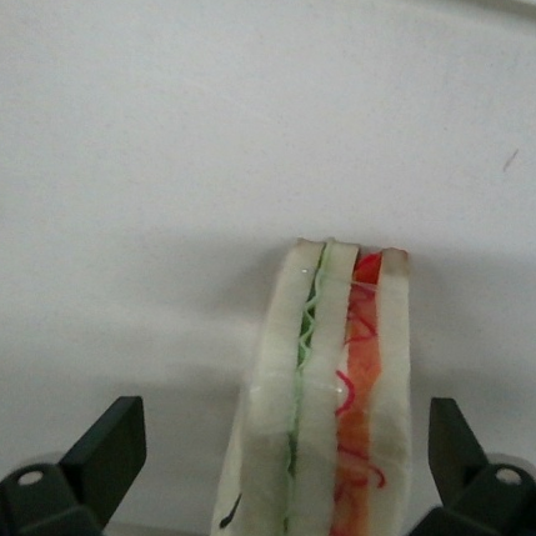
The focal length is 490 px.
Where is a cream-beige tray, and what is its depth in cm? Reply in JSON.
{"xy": [174, 133], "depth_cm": 18.3}
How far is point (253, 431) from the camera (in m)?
0.117
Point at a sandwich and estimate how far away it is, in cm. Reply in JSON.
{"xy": [329, 382], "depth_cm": 12.2}
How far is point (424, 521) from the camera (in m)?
0.085
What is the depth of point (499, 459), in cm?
21.2
